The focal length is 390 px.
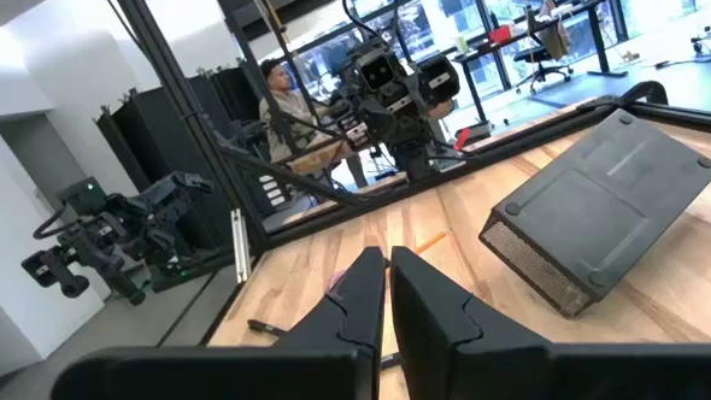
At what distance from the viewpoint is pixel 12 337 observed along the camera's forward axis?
3315 mm

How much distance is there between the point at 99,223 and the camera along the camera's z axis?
2.409 ft

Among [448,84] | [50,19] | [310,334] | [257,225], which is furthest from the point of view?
[50,19]

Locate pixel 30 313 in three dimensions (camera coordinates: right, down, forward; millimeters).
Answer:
(-2843, 998, 3405)

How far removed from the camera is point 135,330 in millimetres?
3151

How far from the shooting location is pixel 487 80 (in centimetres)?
414.3

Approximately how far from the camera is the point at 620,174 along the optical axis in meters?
0.35

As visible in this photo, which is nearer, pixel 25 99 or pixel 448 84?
pixel 448 84

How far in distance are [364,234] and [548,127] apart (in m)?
0.41

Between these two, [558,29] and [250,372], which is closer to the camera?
[250,372]

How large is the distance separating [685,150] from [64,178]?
4.87m

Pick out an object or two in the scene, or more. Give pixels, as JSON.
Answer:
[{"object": "table", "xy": [346, 257]}]

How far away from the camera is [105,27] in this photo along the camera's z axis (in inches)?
145.85

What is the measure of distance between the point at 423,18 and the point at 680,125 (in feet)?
12.53

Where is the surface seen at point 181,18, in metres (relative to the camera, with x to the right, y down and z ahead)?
(-1.719, -1.791, 3.860)

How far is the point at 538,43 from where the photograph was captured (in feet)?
13.23

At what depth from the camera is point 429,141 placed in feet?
2.40

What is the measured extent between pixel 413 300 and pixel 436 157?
69.9 cm
